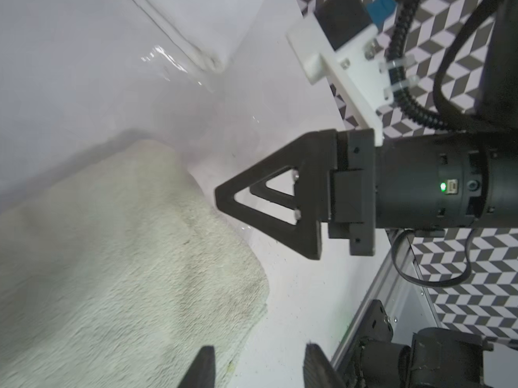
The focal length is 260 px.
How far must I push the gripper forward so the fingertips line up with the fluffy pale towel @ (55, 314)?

0.045 m

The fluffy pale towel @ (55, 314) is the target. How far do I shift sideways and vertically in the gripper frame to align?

Left: 0.106 m, down: 0.042 m

